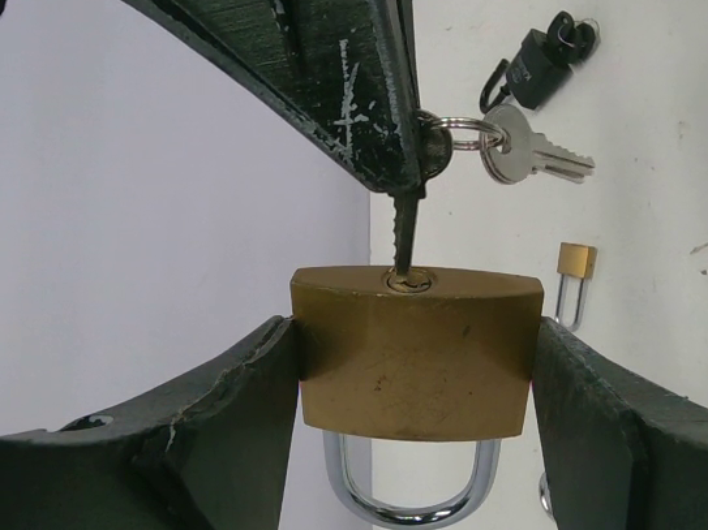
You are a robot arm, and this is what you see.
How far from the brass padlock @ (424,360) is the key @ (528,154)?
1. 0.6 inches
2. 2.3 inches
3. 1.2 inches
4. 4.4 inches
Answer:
2
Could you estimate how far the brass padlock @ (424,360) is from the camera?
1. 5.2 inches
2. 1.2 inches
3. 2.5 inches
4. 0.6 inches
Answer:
1
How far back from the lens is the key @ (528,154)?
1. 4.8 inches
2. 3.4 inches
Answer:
1
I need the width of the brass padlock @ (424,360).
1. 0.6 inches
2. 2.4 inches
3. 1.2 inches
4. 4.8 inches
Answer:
2
